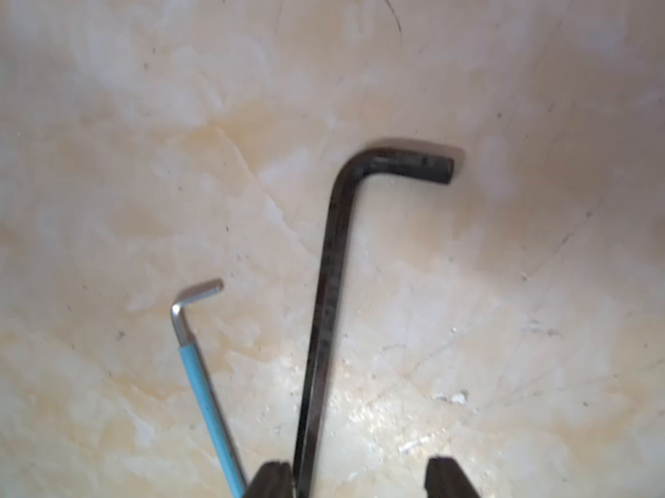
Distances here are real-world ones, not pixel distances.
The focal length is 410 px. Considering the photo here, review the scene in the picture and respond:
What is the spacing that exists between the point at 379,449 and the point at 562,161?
0.14m

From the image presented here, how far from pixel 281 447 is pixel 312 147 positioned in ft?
0.44

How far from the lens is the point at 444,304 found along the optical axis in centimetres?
17.5

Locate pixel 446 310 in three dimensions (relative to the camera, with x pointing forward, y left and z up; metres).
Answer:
(0.175, -0.050, -0.025)

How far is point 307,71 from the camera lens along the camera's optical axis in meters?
0.18

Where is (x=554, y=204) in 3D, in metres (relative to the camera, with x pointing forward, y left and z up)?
(0.162, -0.089, 0.017)

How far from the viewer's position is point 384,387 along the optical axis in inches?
7.28

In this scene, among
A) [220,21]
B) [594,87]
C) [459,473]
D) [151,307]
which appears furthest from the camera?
[151,307]

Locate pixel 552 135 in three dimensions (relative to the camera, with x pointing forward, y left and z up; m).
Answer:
(0.160, -0.087, 0.041)

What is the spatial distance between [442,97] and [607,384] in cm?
12.9

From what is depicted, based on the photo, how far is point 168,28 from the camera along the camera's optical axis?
7.55 inches

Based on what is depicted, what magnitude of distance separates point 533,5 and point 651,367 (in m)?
0.14

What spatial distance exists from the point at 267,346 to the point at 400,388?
0.213 feet

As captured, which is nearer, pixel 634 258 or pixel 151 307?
pixel 634 258

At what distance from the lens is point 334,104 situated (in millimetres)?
178

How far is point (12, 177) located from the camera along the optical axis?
21.8cm

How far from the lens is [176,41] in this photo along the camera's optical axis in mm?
191

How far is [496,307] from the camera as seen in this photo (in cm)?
17.1

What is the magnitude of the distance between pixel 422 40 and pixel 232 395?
6.79 inches

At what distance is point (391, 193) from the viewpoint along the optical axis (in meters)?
0.18

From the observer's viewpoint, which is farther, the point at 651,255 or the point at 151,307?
the point at 151,307

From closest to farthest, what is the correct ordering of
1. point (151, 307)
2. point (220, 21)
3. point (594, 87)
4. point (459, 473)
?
point (459, 473) < point (594, 87) < point (220, 21) < point (151, 307)

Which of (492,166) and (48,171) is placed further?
(48,171)
